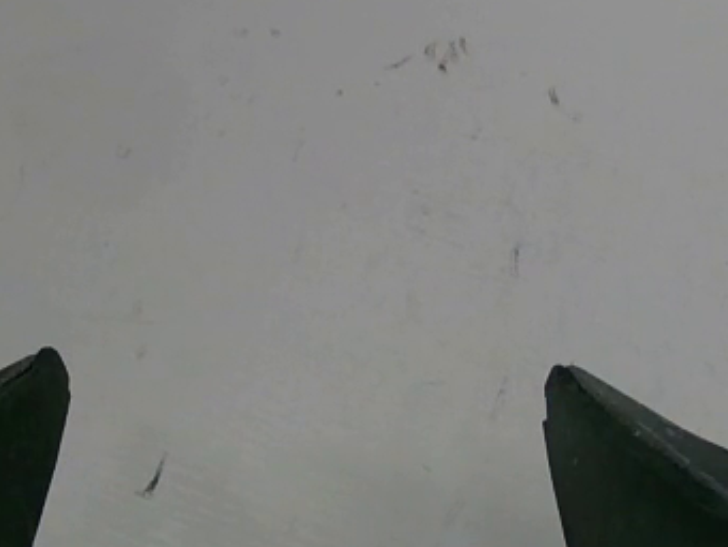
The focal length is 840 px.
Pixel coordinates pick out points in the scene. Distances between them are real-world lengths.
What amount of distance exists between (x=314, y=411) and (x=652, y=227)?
0.15 m

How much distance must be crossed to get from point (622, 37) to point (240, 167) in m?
0.20

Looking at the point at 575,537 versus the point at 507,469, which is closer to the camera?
the point at 575,537

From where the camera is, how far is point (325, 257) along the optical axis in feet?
0.93

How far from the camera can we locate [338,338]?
0.27m

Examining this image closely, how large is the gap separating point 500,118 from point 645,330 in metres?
0.10

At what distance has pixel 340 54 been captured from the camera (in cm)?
34.6

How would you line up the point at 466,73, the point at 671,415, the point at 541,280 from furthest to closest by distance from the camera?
the point at 466,73, the point at 541,280, the point at 671,415

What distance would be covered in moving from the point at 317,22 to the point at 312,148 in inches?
2.90

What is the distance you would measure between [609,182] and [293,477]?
175 mm

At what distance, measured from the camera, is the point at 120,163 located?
0.29 m

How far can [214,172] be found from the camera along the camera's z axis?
0.30m

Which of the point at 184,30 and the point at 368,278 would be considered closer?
the point at 368,278

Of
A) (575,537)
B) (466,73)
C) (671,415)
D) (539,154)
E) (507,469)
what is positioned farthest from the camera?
(466,73)

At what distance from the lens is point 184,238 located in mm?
279

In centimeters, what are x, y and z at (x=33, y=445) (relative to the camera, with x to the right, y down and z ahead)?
(-5.3, 2.8, 13.3)

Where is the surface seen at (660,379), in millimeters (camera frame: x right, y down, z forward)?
(98, 35, 279)

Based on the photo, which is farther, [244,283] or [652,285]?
[652,285]

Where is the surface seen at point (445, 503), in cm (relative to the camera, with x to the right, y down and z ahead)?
(2.3, 6.6, 24.1)

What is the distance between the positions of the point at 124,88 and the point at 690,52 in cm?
25.3

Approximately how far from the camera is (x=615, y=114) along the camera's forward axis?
35.3 cm

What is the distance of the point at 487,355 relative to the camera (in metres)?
0.27

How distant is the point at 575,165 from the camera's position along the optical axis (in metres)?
0.33
